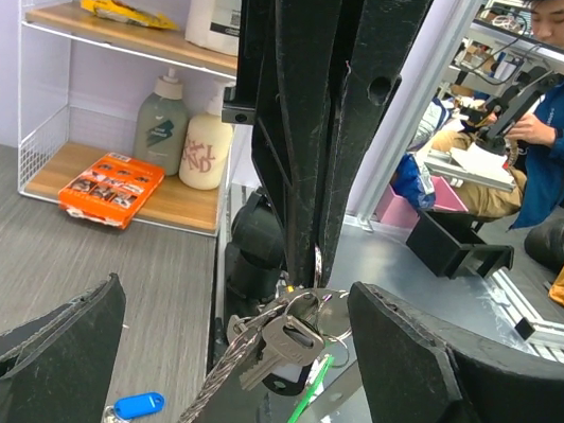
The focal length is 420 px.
Query: The blue key near x=135, y=405 is to the right of the end effector, true? (yes/no)
Result: no
